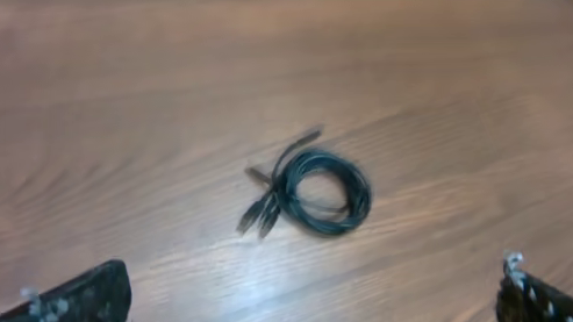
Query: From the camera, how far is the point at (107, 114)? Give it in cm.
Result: 46.3 cm or so.
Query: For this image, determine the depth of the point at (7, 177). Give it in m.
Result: Depth: 0.408 m.
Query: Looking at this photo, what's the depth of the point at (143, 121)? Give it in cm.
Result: 46.7 cm.
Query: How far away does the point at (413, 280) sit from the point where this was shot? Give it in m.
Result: I'd say 0.442 m.
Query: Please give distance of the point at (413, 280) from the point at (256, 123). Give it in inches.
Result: About 10.8 in.
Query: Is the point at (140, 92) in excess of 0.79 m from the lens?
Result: no
